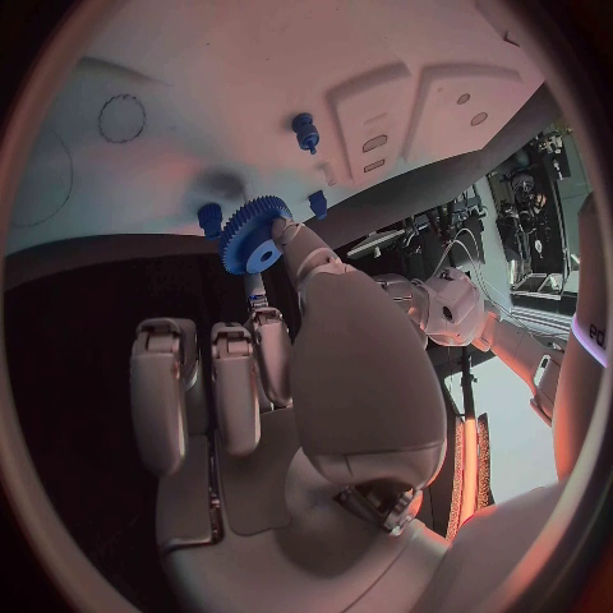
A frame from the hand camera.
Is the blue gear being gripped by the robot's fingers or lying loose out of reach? Gripped by the fingers
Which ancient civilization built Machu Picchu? The Inca
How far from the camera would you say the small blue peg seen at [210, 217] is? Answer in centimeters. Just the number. 13.2
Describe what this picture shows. A robotic hand pinches a blue toothed gear near a pale surface with small blue parts on it, while another robot arm and some equipment are visible in the background.
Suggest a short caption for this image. Robot hand holding a blue gear
